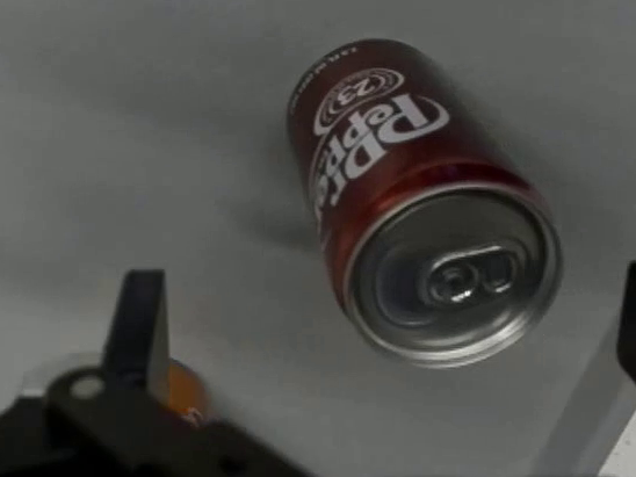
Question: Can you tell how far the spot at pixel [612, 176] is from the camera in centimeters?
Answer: Approximately 33 centimetres

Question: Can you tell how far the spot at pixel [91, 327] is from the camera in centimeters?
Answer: Approximately 33 centimetres

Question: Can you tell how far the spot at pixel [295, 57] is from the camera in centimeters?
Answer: Approximately 28 centimetres

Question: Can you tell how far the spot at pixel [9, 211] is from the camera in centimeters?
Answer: Approximately 30 centimetres

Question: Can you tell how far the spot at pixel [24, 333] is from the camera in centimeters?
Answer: Approximately 33 centimetres

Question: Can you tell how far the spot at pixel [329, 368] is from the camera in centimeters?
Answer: Approximately 36 centimetres

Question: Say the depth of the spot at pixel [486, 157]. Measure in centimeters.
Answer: Approximately 21 centimetres

